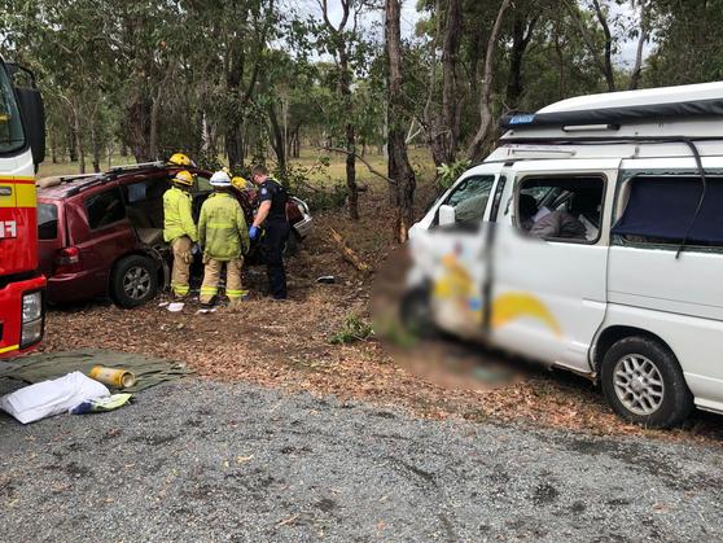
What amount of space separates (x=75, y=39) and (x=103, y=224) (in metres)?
4.31

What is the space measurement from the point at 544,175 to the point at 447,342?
268 centimetres

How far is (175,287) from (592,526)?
7449 mm

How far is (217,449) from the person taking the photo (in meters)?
4.53

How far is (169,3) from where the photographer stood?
11.8 m

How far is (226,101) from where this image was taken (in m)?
15.1

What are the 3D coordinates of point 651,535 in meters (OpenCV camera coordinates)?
(1.47, 1.34, 3.43)

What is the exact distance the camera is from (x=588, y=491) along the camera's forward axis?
12.8 feet

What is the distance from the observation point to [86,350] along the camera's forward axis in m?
7.09

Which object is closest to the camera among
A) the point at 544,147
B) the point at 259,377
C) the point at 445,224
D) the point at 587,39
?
the point at 445,224

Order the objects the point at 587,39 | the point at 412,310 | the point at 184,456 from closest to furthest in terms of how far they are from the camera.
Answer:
the point at 412,310 < the point at 184,456 < the point at 587,39

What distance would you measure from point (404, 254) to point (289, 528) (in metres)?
1.89

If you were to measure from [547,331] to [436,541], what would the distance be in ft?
5.17

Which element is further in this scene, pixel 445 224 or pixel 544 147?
pixel 544 147

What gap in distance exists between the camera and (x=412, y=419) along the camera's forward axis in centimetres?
507

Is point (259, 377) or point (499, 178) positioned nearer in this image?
point (499, 178)

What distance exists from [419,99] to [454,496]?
9.78 metres

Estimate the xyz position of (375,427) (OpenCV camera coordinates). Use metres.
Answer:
(0.10, 1.12, 4.91)

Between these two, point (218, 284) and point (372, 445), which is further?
point (218, 284)

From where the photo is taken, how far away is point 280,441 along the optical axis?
466 cm

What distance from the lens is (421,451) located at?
4.48m

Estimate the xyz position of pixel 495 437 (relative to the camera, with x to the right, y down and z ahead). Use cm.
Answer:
(93, 115, 472)

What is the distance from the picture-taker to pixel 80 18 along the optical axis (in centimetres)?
1145
